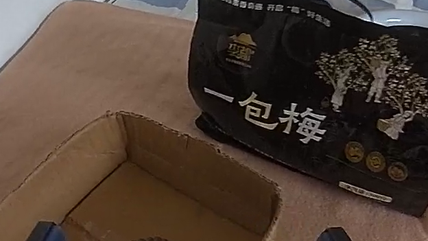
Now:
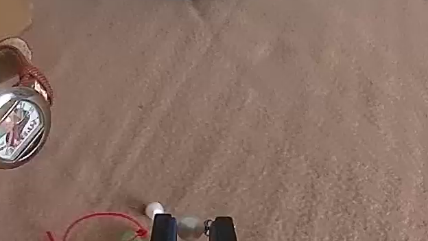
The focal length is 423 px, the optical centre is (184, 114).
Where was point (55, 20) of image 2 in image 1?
out of view
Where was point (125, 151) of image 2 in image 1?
out of view
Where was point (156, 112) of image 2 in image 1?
out of view
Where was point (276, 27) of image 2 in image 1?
out of view
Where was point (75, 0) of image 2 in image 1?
[311, 214]
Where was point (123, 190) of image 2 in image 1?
out of view
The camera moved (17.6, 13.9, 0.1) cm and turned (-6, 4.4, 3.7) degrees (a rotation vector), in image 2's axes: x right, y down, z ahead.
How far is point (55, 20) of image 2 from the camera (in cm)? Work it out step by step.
Same point in image 1: out of view, so can't triangulate
Estimated depth ≈ 32.8 cm
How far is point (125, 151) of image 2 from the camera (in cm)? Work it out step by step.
Same point in image 1: out of view, so can't triangulate
Estimated depth ≈ 23.8 cm
